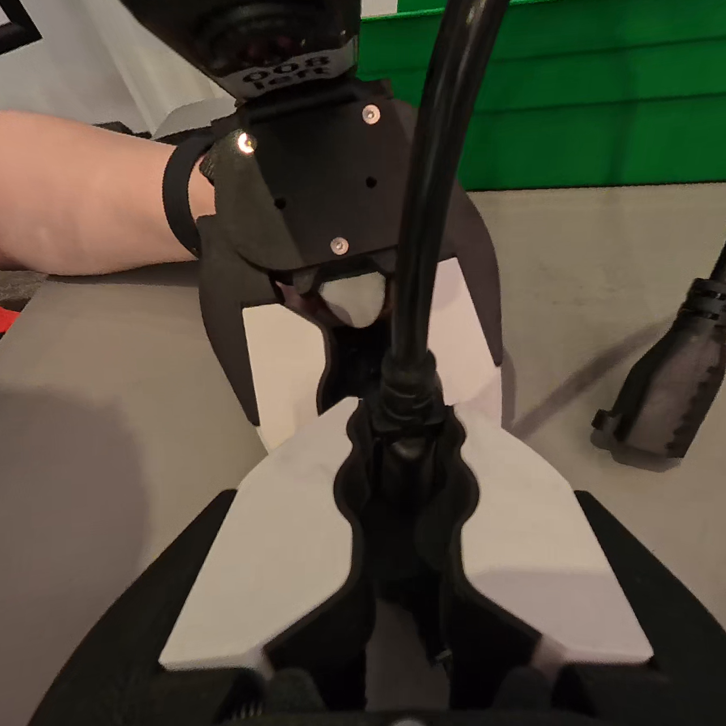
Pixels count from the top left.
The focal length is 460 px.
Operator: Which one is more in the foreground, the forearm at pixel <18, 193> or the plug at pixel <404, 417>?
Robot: the plug
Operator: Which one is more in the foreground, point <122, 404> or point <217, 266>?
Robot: point <217, 266>
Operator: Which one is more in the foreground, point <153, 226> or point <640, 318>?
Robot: point <640, 318>
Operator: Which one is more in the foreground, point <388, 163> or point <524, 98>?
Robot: point <388, 163>
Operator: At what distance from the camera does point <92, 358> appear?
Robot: 296 mm
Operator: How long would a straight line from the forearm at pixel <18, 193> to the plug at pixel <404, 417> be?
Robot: 317 mm
